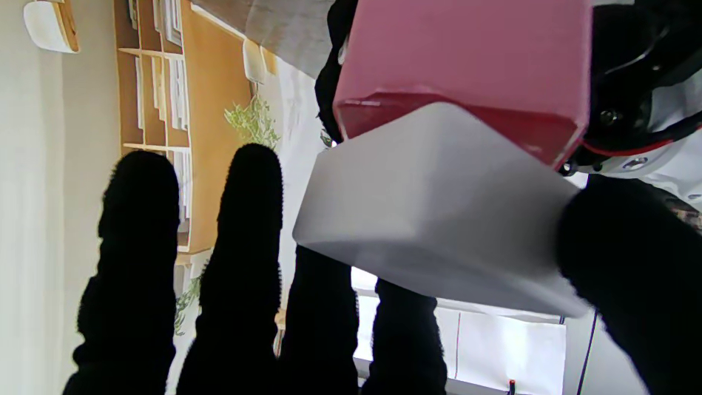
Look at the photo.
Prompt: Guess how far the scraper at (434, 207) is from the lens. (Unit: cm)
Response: I'd say 7.1 cm.

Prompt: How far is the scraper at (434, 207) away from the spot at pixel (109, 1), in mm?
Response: Straight line: 503 mm.

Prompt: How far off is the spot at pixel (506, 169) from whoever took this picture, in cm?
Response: 7.5 cm or so.

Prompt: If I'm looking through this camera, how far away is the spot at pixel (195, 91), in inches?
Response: It's roughly 21.3 in from the lens.

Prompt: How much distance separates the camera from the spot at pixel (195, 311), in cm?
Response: The camera is 54.8 cm from the spot at pixel (195, 311).

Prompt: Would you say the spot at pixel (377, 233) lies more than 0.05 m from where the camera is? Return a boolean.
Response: true

